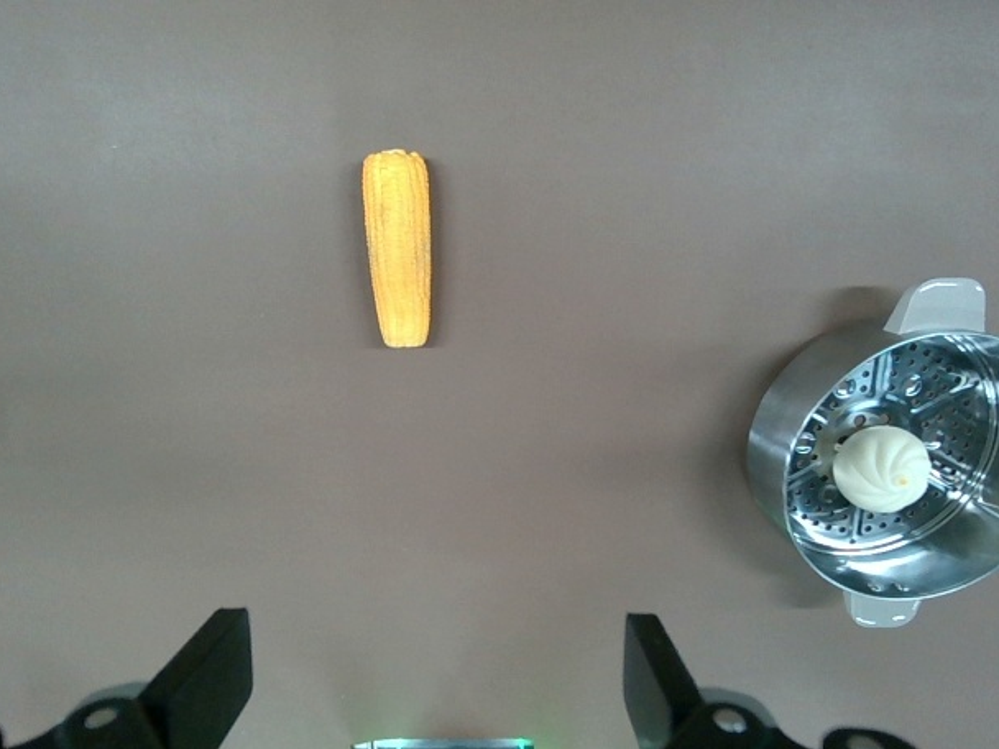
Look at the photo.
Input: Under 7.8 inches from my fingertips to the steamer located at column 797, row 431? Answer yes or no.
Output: No.
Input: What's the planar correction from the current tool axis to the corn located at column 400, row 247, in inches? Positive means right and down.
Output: -2.1, -5.4
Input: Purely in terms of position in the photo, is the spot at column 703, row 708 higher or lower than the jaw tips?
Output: Lower.
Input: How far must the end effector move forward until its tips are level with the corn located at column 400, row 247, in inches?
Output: 13.7
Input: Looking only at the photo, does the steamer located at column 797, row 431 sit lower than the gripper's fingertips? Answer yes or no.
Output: No.
